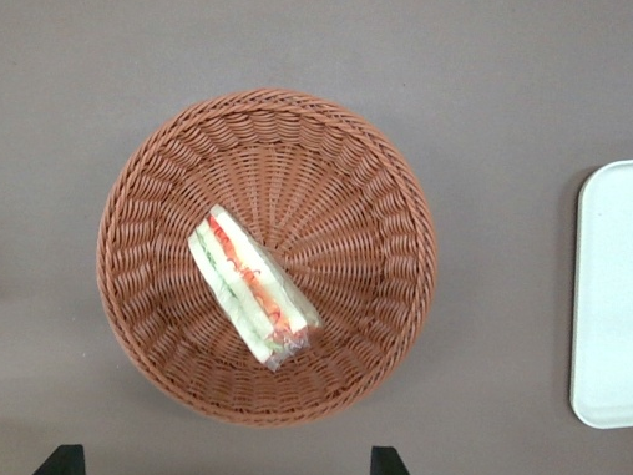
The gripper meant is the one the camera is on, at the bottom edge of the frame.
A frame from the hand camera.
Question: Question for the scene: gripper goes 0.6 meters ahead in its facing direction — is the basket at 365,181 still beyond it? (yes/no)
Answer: No.

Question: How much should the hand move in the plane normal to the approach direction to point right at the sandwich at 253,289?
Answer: Right: 0.003 meters, up: 0.023 meters.

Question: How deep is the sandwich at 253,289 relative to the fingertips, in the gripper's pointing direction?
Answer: 0.218 meters.

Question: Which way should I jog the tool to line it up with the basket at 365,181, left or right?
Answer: Right.

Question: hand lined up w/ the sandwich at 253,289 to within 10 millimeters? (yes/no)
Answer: No.

